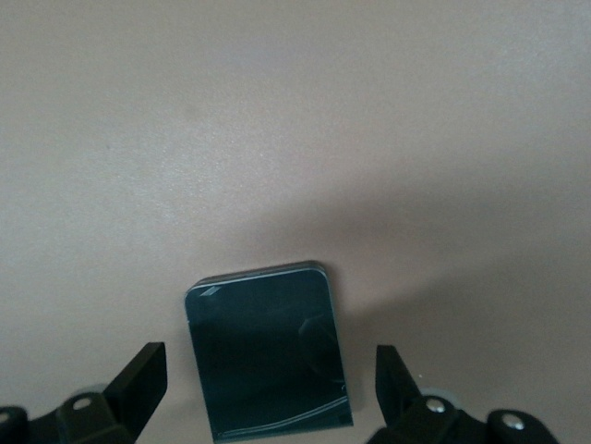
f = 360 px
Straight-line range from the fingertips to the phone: 1.5 cm.
